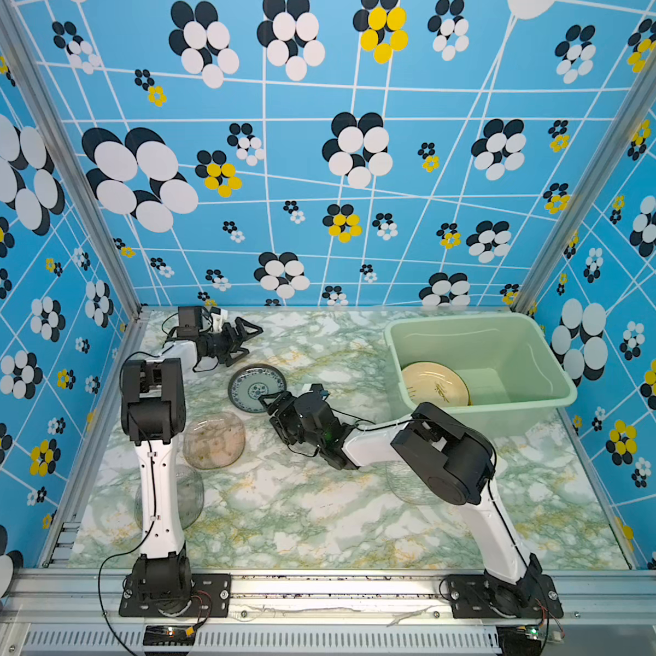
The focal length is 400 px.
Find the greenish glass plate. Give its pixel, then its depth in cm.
(189, 492), 87.9 cm
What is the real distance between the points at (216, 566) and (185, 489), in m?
0.175
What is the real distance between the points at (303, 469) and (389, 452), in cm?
32.2
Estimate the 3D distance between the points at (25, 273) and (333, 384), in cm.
72.5
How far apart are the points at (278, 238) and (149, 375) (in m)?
0.558
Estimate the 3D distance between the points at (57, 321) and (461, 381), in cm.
95.5
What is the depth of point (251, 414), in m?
0.995
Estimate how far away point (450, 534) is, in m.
0.823
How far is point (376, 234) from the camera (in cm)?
108.0
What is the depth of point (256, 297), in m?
1.236
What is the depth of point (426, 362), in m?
1.023
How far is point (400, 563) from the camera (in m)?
0.791
